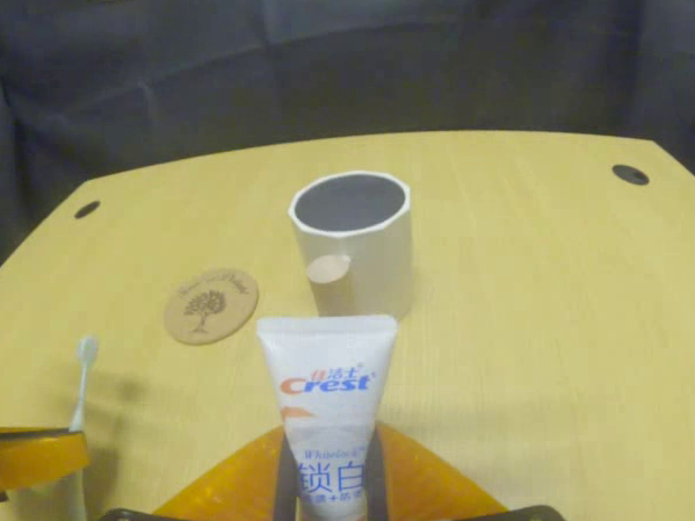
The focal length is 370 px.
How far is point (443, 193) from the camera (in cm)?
38.7
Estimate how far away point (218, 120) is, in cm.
62.2
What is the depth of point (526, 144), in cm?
45.4
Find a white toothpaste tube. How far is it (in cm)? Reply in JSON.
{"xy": [325, 349], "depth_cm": 11.6}
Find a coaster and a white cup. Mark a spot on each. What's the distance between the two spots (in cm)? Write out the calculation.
Coaster: pixel (212, 303), depth ≈ 31.1 cm
White cup: pixel (352, 208), depth ≈ 26.6 cm
Difference across the image ≈ 14.4 cm
Depth difference = 31.1 − 26.6 = 4.5 cm
Distance = √(difference across the image² + depth difference²) = √(14.4² + 4.5²) = 15.1 cm
